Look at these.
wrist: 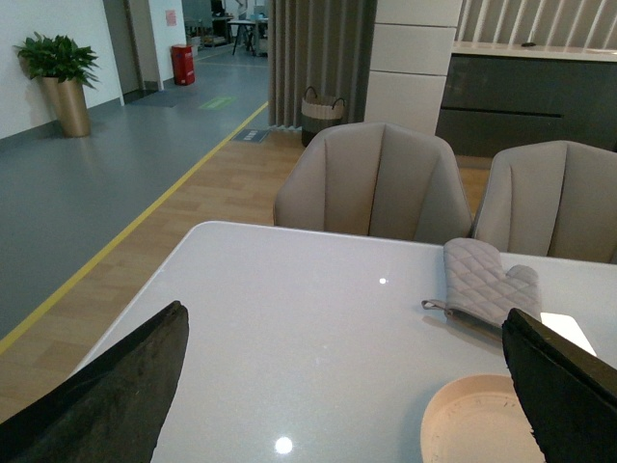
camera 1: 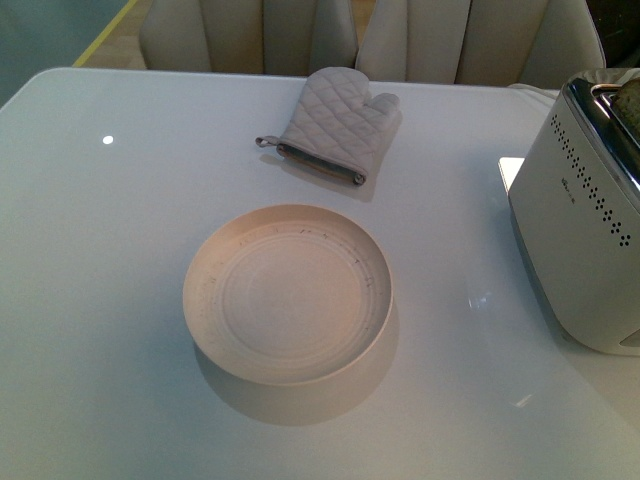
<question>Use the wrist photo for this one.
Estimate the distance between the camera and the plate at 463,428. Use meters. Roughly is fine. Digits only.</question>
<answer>0.43</answer>
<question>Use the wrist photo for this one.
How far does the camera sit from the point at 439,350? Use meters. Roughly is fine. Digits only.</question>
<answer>0.54</answer>
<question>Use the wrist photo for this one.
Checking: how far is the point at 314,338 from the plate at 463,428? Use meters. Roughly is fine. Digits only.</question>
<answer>0.22</answer>
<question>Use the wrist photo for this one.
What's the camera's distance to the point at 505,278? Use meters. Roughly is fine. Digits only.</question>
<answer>0.64</answer>
